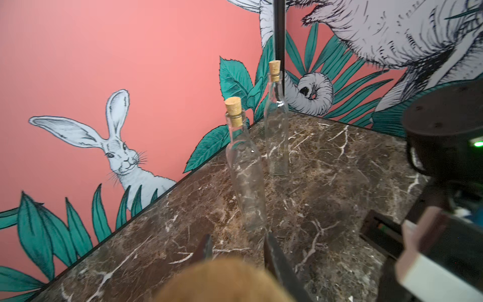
how far between the cork at pixel [274, 64] and the bottle at pixel [244, 159]
Give it in centimetres. 19.0 centimetres
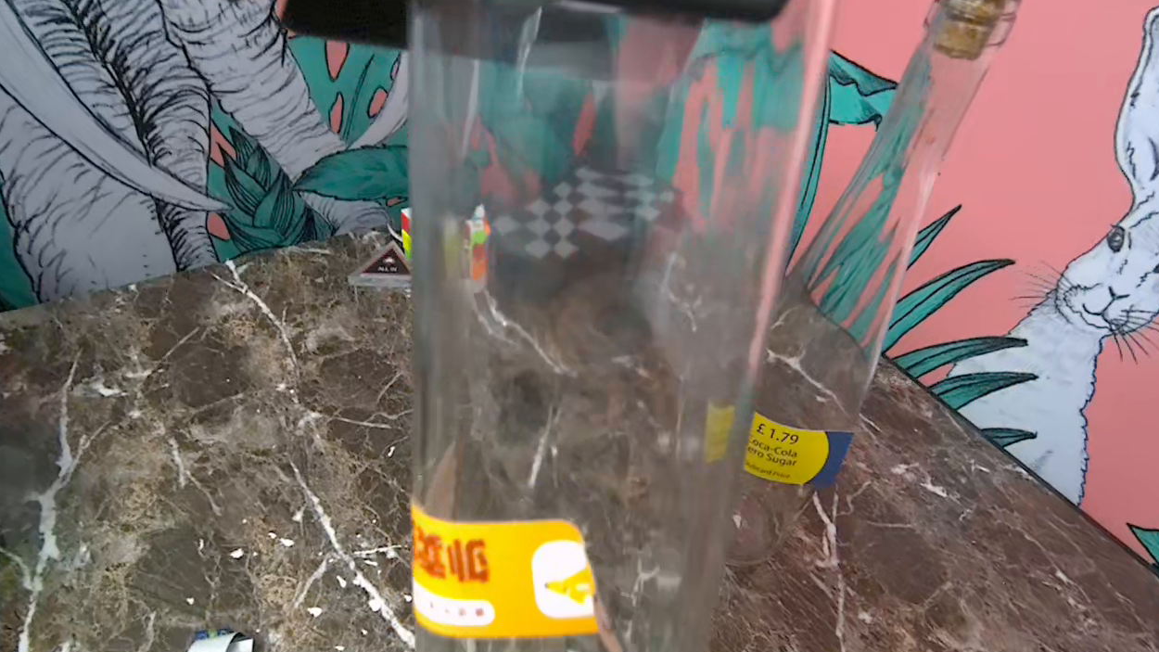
how far between the orange label at pixel [503, 579] and the bottle at pixel [837, 296]
Give it in centimetres. 26.6 centimetres
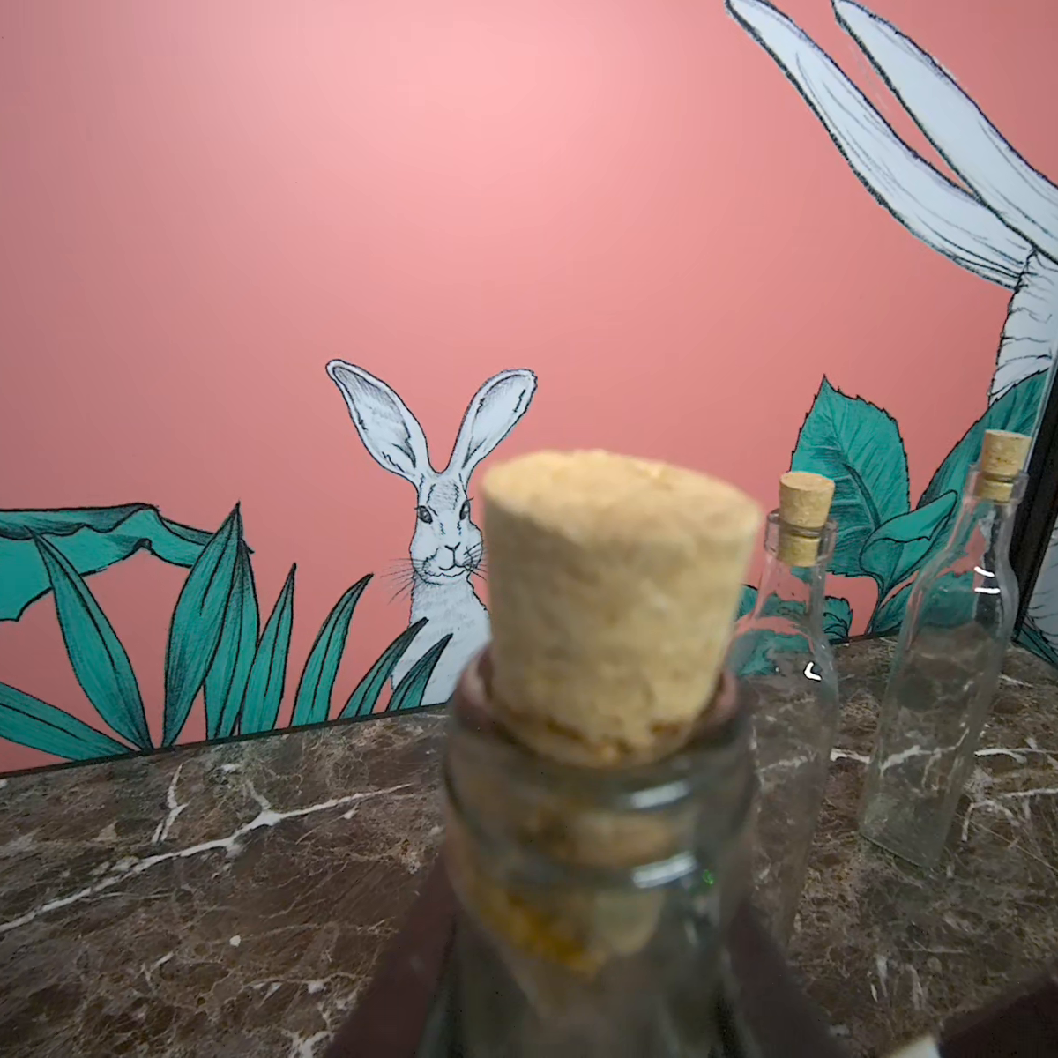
how far between the cork at pixel [802, 490] and the bottle at pixel [961, 607]
Give it in centimetres. 17.3 centimetres
